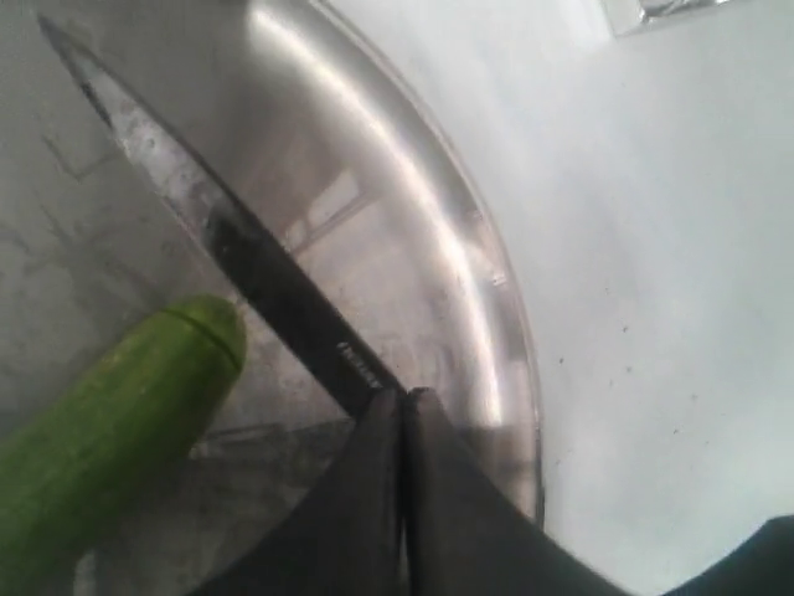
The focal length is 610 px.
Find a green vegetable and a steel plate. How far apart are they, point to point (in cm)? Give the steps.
Green vegetable: at (118, 428), depth ≈ 12.3 cm
Steel plate: at (410, 174), depth ≈ 19.2 cm
Gap across the image ≈ 8.6 cm
Depth gap = 19.2 − 12.3 = 6.9 cm
Straight-line distance = √(gap across the image² + depth gap²) = √(8.6² + 6.9²) = 11.0 cm
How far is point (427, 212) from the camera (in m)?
0.195
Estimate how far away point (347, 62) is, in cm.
19.1
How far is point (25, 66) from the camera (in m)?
0.139
